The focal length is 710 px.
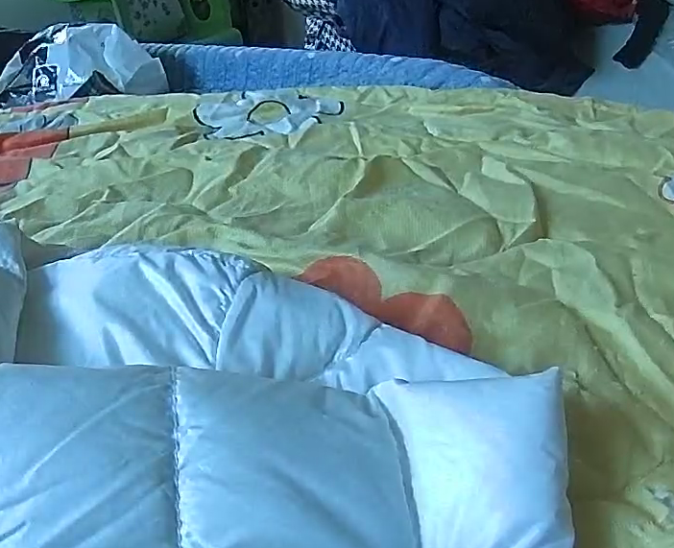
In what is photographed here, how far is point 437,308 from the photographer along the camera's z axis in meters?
0.239

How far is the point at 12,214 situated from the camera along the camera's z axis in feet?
1.115

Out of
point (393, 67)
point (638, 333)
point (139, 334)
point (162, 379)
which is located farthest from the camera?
point (393, 67)

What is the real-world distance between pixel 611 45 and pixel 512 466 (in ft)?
4.725

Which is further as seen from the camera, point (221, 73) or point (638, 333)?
point (221, 73)

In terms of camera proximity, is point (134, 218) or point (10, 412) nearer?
point (10, 412)

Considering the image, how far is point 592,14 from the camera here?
1337 millimetres

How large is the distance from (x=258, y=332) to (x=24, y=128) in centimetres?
41.0

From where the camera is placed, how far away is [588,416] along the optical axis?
19.4 centimetres

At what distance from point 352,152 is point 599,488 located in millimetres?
275

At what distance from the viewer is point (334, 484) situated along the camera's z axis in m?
0.148

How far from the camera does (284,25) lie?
7.567 feet

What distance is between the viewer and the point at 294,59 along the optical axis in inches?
25.17

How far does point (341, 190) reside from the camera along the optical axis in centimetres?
35.3

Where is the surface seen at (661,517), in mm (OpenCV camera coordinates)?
(84, 55, 159)

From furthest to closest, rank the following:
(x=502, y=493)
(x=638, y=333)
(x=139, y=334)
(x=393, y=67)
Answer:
1. (x=393, y=67)
2. (x=638, y=333)
3. (x=139, y=334)
4. (x=502, y=493)

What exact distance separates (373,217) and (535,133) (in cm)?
17.7

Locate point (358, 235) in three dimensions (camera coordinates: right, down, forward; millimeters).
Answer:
(9, -16, 306)

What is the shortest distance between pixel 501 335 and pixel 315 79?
42.9 cm

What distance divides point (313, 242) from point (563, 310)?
0.105 meters

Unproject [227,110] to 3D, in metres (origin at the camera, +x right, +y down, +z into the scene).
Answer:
(-0.074, -0.118, 0.499)

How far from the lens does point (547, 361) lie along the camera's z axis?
0.218 meters

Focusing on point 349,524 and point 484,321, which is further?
point 484,321
